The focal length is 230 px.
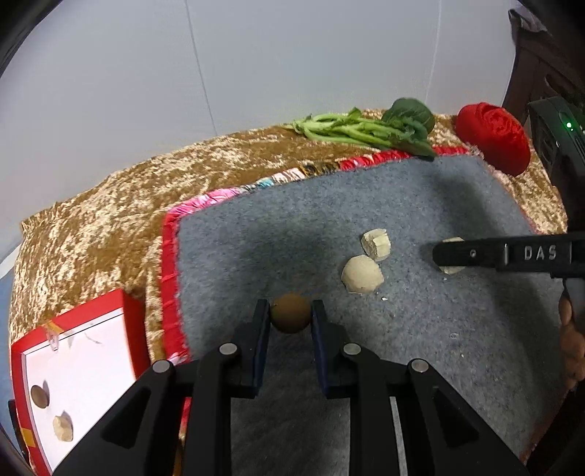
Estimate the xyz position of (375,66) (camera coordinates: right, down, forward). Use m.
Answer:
(0.127, -0.271, 0.237)

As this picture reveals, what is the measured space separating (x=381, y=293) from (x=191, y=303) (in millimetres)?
135

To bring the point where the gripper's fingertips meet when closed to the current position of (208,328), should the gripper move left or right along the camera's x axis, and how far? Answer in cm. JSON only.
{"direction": "left", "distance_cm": 5.2}

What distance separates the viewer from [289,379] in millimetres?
120

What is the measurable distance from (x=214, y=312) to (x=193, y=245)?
0.060 meters

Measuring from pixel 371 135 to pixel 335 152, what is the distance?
0.182 feet

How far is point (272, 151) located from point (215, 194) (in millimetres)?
86

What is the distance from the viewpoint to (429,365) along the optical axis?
64 mm

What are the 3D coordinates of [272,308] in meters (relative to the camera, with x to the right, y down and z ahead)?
(-0.010, 0.032, 0.118)

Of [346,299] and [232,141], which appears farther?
[232,141]

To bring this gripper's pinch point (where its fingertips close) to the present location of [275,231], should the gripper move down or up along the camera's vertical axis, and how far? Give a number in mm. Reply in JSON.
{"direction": "up", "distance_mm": 48}

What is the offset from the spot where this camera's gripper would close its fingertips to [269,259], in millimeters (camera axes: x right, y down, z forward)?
(-15, -27, 31)

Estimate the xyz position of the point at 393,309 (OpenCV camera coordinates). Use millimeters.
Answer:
(74, 44, 147)

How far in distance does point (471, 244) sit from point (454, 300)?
5.6cm

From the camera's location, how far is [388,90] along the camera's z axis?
0.909 ft

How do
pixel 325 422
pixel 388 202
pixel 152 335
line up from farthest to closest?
pixel 388 202 → pixel 152 335 → pixel 325 422

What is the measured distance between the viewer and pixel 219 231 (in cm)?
17.3

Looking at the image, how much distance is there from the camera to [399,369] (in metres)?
0.069

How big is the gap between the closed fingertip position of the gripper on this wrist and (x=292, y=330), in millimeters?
17

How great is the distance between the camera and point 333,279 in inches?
6.15

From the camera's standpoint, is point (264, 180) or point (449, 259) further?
point (264, 180)

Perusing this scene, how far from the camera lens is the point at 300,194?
19.3 centimetres

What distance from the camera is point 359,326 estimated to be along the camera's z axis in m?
0.140

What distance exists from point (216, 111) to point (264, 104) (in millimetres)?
64

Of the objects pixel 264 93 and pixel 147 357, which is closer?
pixel 147 357

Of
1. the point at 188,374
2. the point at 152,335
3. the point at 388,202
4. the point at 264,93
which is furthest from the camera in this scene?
the point at 264,93

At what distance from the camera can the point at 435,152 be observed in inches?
8.06
